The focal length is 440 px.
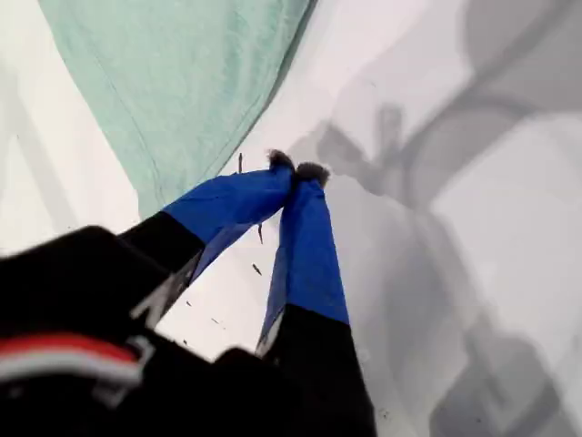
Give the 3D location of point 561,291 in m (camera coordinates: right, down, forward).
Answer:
(0.081, 0.022, 0.134)

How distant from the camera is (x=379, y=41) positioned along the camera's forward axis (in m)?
0.154

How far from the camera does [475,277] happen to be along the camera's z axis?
149mm

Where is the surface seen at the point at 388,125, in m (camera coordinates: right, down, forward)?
(0.036, -0.033, 0.158)

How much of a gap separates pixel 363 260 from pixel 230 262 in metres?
0.074

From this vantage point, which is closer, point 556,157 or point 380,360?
point 556,157

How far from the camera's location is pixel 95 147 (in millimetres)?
285

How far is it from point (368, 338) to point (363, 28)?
0.383 feet

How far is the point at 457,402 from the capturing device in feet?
0.525

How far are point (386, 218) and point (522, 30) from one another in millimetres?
72

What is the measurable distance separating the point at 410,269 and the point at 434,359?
0.110ft

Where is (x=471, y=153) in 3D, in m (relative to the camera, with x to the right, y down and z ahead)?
(0.058, -0.021, 0.143)

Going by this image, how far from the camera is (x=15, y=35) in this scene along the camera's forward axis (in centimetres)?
33.4

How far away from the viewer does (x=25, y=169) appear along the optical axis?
14.11 inches

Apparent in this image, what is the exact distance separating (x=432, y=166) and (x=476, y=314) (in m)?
0.052

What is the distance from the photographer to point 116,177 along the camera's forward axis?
27.7 cm

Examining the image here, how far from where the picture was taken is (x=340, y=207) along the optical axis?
0.579ft

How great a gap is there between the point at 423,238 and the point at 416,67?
5.8 centimetres

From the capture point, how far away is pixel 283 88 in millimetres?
182

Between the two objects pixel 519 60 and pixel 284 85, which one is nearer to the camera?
pixel 519 60
